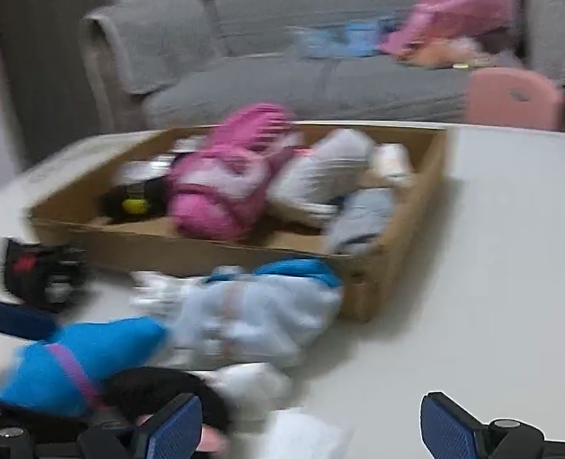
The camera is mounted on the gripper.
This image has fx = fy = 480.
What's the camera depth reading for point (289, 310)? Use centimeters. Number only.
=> 21.3
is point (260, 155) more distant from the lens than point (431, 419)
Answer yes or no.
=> yes
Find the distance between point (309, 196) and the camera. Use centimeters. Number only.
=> 34.3
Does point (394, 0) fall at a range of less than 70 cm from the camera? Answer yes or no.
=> no
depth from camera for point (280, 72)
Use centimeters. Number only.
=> 143.1
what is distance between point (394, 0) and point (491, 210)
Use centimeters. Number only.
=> 140.7
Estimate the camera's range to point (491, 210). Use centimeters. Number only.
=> 34.8
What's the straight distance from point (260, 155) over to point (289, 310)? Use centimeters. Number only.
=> 16.7
